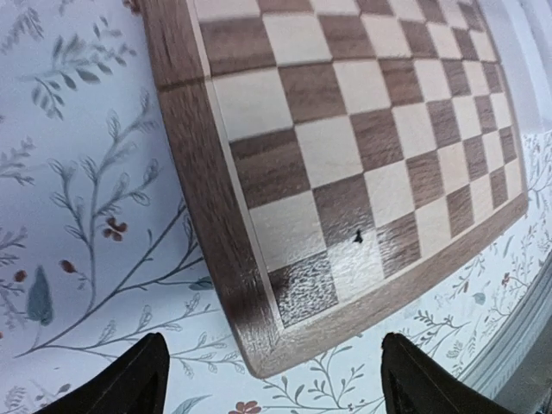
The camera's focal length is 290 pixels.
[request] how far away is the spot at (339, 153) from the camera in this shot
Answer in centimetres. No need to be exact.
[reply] approximately 14 centimetres
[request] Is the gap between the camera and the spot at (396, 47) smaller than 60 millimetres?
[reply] no
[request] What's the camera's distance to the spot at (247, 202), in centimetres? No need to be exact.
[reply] approximately 12 centimetres
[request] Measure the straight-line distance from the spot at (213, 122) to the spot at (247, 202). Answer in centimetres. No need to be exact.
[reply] approximately 4 centimetres
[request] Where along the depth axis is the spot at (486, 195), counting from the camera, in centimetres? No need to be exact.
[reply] approximately 18 centimetres
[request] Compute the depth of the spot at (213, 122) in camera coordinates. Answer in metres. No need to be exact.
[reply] approximately 0.12 metres
